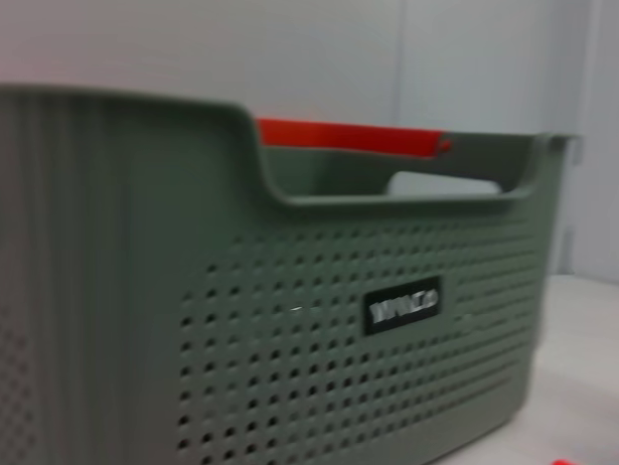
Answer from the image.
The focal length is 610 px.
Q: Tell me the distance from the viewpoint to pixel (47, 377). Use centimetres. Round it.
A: About 22 cm
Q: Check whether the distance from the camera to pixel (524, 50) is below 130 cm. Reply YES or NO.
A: YES
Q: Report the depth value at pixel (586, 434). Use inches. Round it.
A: About 16 in
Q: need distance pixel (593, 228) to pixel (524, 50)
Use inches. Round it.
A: About 11 in
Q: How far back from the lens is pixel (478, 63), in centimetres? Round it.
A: About 74 cm
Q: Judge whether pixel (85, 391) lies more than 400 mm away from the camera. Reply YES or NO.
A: NO
